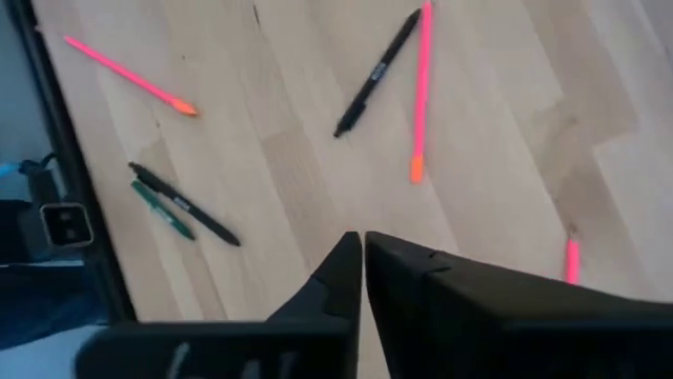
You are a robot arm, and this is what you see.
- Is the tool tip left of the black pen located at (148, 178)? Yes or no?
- no
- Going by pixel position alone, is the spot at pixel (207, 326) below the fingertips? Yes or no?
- Yes.
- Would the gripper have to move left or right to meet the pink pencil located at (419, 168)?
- Hmm, right.
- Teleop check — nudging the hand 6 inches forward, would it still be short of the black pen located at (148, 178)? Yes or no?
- yes
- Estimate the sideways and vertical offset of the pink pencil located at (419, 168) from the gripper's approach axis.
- The gripper should go 2.6 inches to the right and 1.6 inches down.
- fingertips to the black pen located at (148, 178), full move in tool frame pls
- The fingertips will meet the black pen located at (148, 178) after a gripper-frame move of 8.2 inches to the left, 2.3 inches down and 9.2 inches forward.
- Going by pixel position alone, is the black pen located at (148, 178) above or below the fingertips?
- In the picture, the black pen located at (148, 178) is above the fingertips.
